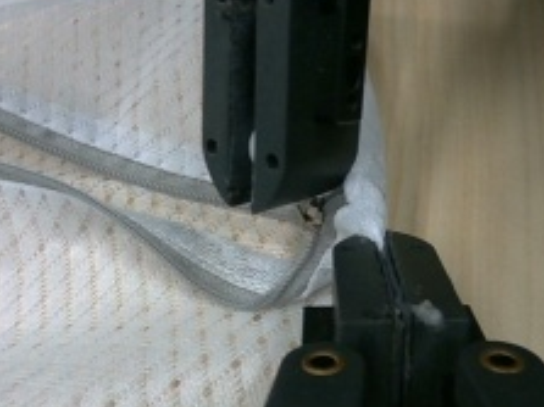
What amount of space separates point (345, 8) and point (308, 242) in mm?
50

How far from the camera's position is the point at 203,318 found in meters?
0.114

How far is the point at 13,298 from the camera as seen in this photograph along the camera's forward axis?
133 millimetres

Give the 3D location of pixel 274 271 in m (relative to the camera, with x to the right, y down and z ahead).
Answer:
(0.001, 0.015, 0.115)

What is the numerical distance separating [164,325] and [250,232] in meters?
0.029

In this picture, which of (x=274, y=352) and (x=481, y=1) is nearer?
(x=274, y=352)

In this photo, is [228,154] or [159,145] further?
[159,145]

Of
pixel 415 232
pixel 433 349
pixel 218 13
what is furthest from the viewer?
pixel 415 232

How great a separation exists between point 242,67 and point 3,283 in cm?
8.2

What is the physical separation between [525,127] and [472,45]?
0.129ft

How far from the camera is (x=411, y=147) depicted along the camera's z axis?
14.6cm

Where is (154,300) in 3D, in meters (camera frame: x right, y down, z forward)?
(-0.026, 0.022, 0.123)

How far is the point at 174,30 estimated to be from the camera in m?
0.172

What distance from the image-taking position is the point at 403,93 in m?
0.160

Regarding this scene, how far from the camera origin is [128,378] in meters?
0.114

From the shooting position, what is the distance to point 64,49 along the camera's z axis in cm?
17.6

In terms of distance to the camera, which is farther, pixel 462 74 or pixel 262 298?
pixel 462 74

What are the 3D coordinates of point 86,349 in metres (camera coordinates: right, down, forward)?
(-0.041, 0.033, 0.121)

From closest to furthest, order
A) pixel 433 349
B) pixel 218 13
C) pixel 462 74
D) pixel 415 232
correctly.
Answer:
pixel 433 349 < pixel 218 13 < pixel 415 232 < pixel 462 74

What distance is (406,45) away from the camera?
0.173 m

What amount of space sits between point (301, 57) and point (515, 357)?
2.37 inches

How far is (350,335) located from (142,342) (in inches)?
2.61

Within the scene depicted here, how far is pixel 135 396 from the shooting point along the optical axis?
11.1 cm
